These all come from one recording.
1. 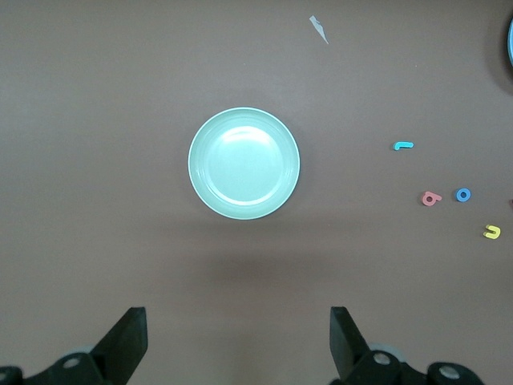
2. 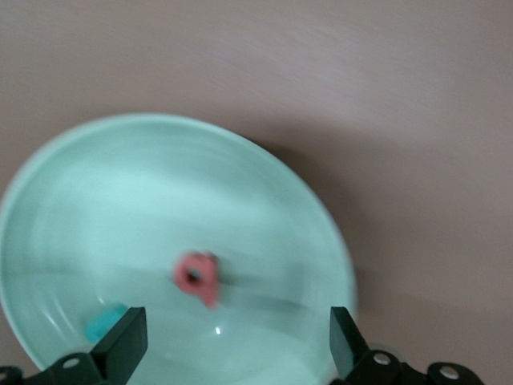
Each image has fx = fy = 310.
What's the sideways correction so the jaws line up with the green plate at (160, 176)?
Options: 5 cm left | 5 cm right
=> 5 cm left
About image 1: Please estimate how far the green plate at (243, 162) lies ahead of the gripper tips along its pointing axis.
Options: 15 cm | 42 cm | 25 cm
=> 42 cm
